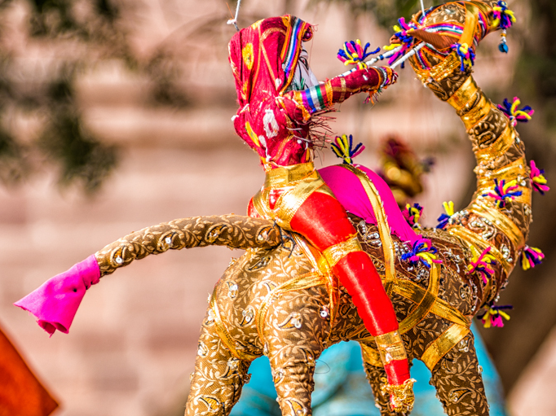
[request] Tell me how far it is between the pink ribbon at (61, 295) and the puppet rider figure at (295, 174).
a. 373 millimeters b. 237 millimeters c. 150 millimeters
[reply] c
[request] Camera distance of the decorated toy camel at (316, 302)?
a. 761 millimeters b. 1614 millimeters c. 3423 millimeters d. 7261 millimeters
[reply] a
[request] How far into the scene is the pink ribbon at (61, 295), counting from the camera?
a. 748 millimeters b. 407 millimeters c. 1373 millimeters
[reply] a
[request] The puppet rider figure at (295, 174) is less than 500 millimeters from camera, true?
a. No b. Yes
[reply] a
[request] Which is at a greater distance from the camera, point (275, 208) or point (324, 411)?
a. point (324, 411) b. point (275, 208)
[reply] a
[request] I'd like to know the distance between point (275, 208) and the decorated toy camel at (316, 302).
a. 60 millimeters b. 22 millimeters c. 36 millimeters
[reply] a
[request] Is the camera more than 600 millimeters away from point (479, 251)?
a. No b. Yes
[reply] b
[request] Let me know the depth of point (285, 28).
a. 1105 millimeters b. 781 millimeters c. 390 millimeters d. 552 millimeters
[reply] b
